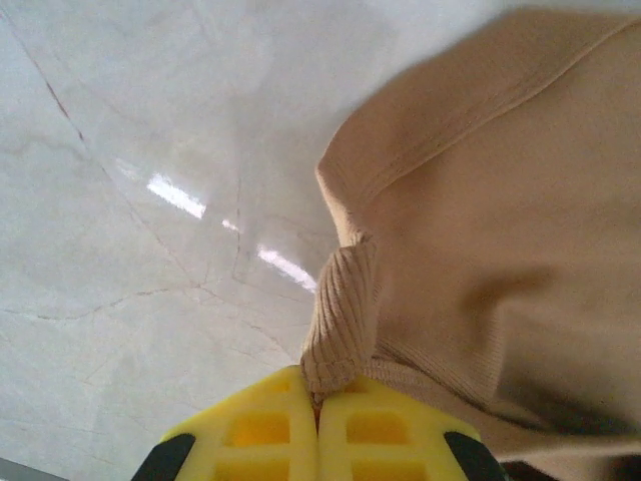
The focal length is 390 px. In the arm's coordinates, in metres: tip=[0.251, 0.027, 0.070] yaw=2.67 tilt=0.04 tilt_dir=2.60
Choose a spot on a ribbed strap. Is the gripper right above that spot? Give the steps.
Ribbed strap: at (341, 301)
Spot straight below the gripper: (309, 269)
Offset right in the image ≈ 0.005 m
Offset up in the image ≈ 0.023 m, after correcting for the viewing angle (in raw pixels, the point is below the landing spot)
Image right, in the arm's axes = (cos(yaw), sin(yaw)) = (cos(2.67), sin(2.67)) = (-0.891, 0.454)
Image up, in the arm's axes = (-sin(yaw), cos(yaw)) = (-0.454, -0.891)
Move = offset right × image right + offset up × image up = 0.005 × (-0.891, 0.454) + 0.023 × (-0.454, -0.891) = (-0.015, -0.018) m
New position = tip + move = (0.251, 0.027) + (-0.015, -0.018) = (0.236, 0.009) m
Length of the move = √((-0.015)² + (-0.018)²) = 0.023 m
Lined up (within 0.02 m)? 0.023 ≥ 0.02, so no
